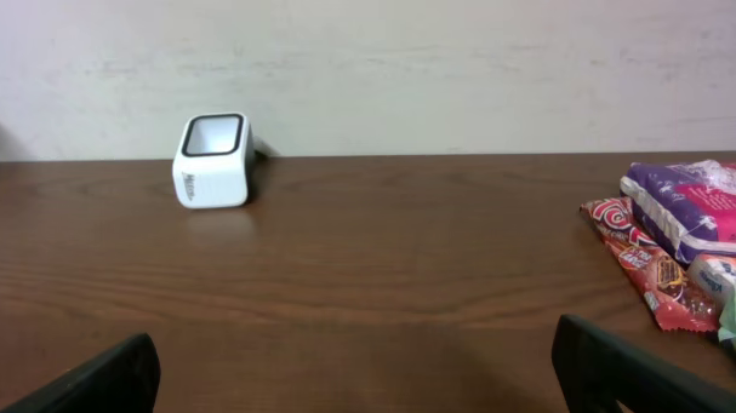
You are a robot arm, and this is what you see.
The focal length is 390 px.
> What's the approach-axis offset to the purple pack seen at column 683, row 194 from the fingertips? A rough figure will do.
0.26 m
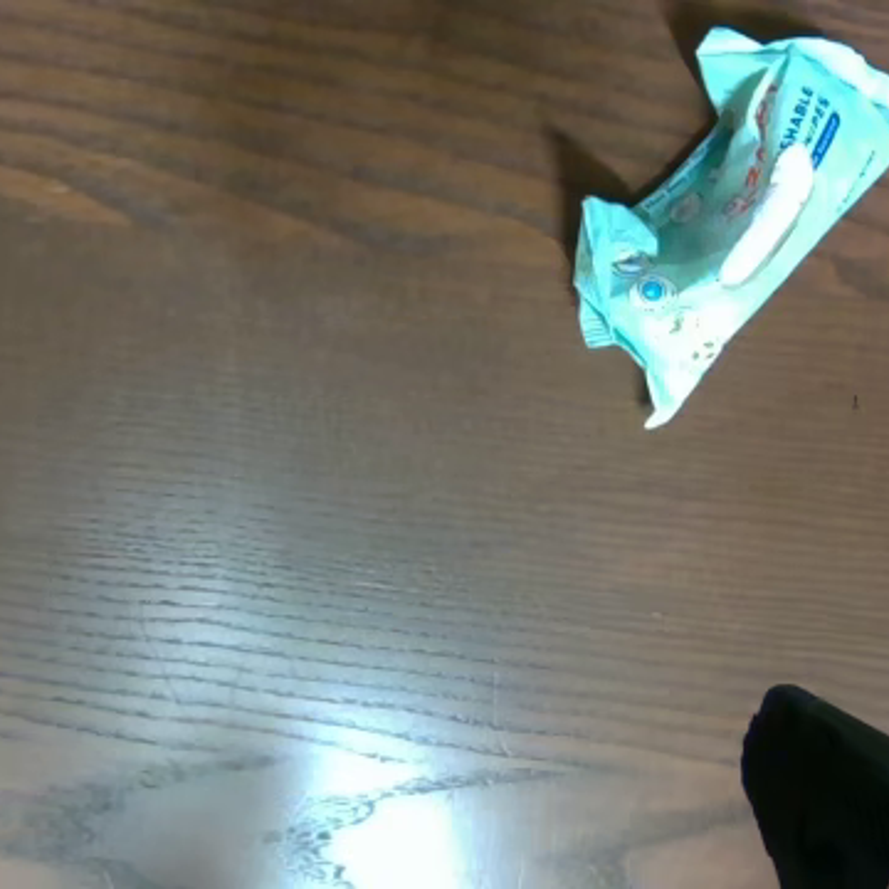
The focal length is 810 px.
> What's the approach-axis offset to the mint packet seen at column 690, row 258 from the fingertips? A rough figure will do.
0.17 m
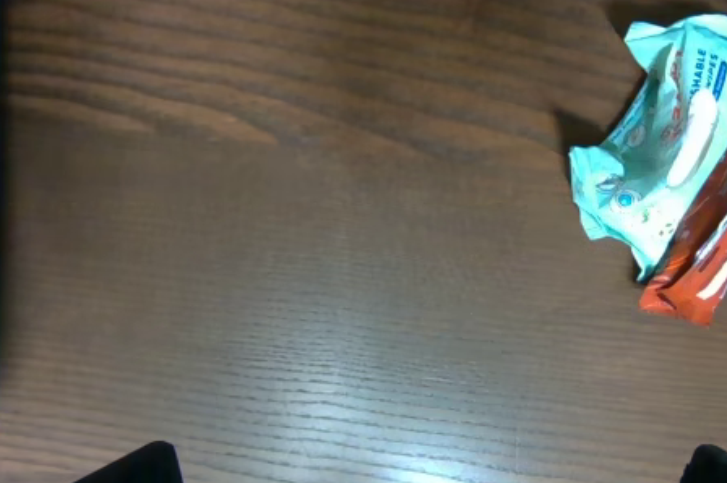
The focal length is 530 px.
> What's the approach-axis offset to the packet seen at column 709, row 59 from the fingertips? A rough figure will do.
0.18 m
